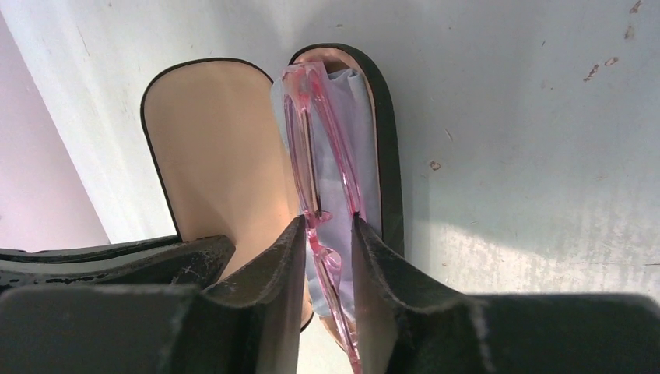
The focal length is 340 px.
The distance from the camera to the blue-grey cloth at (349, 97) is 13 cm.
